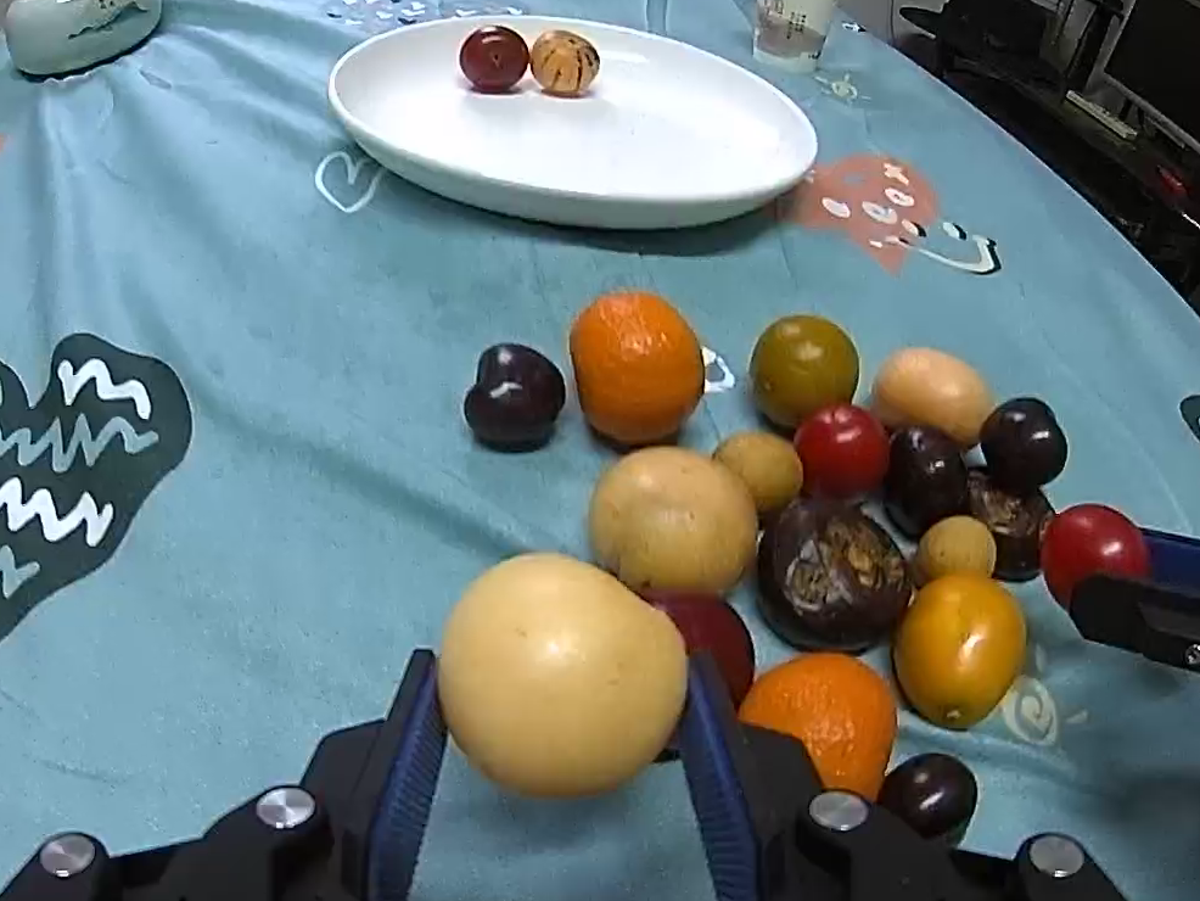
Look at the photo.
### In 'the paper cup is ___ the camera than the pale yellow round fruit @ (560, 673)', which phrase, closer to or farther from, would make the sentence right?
Farther from

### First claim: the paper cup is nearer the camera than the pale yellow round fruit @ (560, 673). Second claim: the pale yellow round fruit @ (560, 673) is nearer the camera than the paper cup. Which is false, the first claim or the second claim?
The first claim

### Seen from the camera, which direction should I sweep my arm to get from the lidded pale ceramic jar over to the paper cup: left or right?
Right

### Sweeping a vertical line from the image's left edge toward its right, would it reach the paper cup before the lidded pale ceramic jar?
No

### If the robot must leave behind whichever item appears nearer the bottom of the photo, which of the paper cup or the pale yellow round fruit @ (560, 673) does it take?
The paper cup

